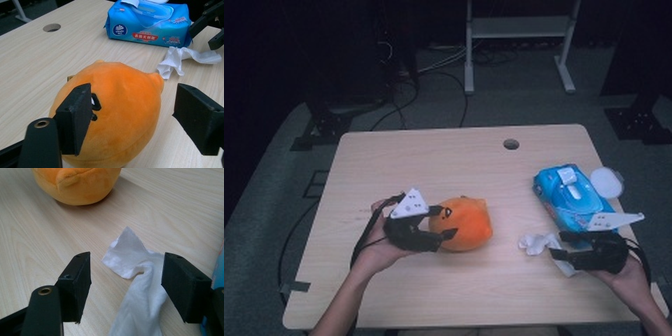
### Seen from the camera, which is farther off, the surface at (97, 50) or the round orange plush toy at (119, 115)?
surface at (97, 50)

### For this photo, is the surface at (32, 126) or the surface at (34, 116) closer to the camera?
surface at (32, 126)

### Say how far the surface at (190, 55) is from the round orange plush toy at (119, 115). Answer in cm. Digits only.
24

### Guess how far the surface at (97, 136) is from the lens. Answer in cm. Digits only.
13

### Distance between the surface at (97, 50) and the surface at (32, 126) please
Answer in cm. Digits only.
32

### Nearer to camera: the surface at (167, 125), or the surface at (190, 55)?
surface at (167, 125)

